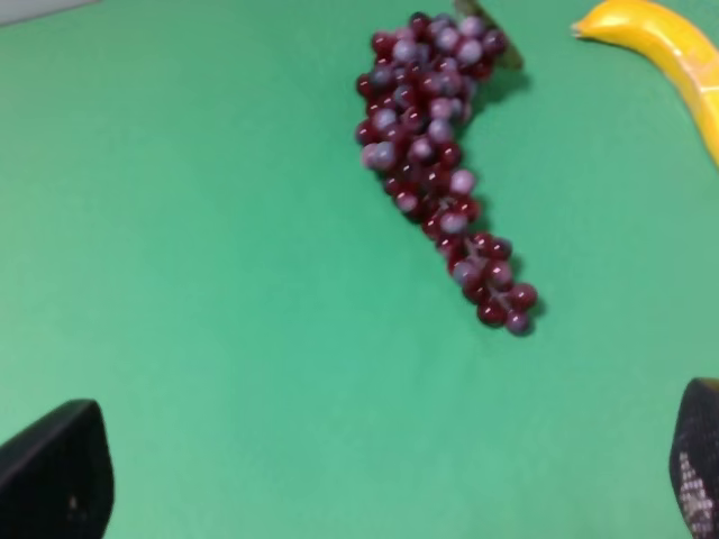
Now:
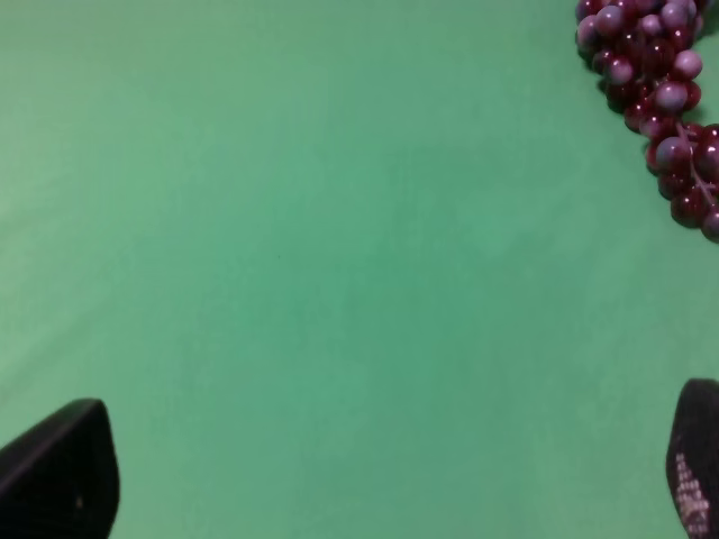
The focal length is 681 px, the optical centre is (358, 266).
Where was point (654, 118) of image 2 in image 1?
[446, 240]
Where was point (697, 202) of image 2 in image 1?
[496, 311]
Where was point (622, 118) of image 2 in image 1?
[421, 229]
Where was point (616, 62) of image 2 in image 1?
[401, 194]
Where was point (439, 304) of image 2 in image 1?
[306, 473]
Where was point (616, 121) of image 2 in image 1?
[416, 234]
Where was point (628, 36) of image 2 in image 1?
[405, 167]
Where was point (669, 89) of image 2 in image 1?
[450, 219]
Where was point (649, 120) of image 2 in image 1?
[443, 243]
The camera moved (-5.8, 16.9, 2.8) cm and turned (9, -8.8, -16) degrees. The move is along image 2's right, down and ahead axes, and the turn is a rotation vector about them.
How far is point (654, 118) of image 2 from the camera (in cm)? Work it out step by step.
Same point in image 1: (446, 240)
Lens distortion: small
With the camera's turn undone = (446, 240) rotated by (-9, 8.8, 16) degrees = (544, 389)
Parallax in y = 389 - 118 = 271 px
Pixels from centre = 389 - 266 = 123 px
Depth = (focal length * move down - pixels from centre * move ahead) / parallax = (681 * 16.9 - 123 * 2.8) / 271 = (11508.9 - 344.4) / 271 = 11164.5 / 271 = 41.2 cm
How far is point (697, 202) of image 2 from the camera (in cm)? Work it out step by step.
Same point in image 1: (496, 311)
Lens distortion: small
With the camera's turn undone = (496, 311) rotated by (-9, 8.8, 16) degrees = (579, 478)
Parallax in y = 478 - 202 = 276 px
Pixels from centre = 478 - 266 = 212 px
Depth = (focal length * move down - pixels from centre * move ahead) / parallax = (681 * 16.9 - 212 * 2.8) / 276 = (11508.9 - 593.6) / 276 = 10915.3 / 276 = 39.5 cm
